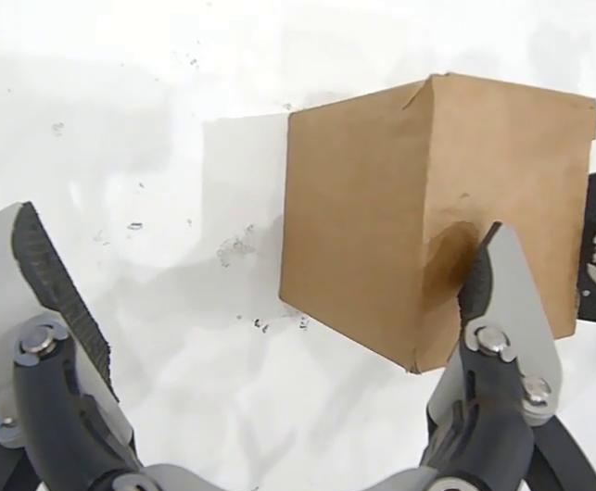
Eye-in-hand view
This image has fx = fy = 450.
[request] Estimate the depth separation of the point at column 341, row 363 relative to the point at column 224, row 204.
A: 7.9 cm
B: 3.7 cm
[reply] B
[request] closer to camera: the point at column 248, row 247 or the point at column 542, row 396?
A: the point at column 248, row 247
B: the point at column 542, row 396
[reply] B
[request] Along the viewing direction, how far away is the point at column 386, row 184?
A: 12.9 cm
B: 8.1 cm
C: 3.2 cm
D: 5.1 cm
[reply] A
